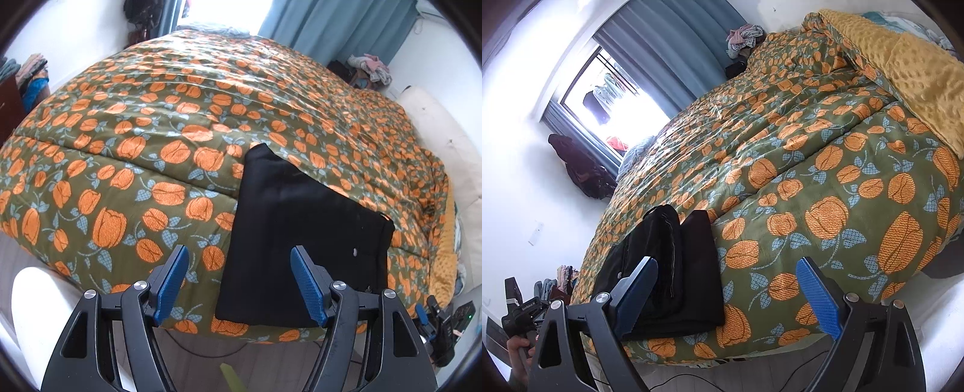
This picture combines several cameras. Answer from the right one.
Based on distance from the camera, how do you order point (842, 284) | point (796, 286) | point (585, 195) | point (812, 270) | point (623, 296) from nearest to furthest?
point (623, 296)
point (812, 270)
point (842, 284)
point (796, 286)
point (585, 195)

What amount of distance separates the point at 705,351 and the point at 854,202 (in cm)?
23.5

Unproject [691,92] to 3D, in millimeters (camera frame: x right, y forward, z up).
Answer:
(-459, 2076, 1500)

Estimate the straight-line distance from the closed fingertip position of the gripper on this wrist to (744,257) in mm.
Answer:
84

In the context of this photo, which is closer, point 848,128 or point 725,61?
point 848,128

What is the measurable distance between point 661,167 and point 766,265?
640mm

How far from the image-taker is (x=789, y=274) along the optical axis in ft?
0.533

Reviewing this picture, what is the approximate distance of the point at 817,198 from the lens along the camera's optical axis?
7.68 inches

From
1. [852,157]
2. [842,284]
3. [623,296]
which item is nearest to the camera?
[623,296]

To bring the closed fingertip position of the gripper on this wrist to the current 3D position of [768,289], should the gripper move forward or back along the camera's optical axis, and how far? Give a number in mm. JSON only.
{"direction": "forward", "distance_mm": 38}

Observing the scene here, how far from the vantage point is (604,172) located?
2.305 meters

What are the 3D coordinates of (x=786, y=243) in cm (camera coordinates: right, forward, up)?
(6.2, 18.3, -3.7)

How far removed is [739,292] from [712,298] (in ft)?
0.098

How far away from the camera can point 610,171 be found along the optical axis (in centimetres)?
244.8

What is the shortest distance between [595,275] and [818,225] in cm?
65.5

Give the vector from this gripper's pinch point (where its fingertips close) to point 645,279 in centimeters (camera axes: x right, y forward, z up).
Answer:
(-4.7, -3.5, -0.5)

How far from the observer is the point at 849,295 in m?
0.067

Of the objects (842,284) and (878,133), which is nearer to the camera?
(842,284)

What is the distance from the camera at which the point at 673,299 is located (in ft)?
0.665

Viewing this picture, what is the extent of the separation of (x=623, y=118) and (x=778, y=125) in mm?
3286

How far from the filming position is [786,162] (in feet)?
0.854

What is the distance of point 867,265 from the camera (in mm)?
124

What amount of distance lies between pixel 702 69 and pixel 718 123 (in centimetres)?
180.5

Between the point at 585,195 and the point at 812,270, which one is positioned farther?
the point at 585,195

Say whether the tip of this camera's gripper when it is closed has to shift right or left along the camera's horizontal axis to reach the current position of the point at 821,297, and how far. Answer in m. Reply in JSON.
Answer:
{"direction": "right", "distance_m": 0.046}

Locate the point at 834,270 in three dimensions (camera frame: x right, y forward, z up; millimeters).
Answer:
(97, 139, -57)

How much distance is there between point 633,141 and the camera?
3023 mm
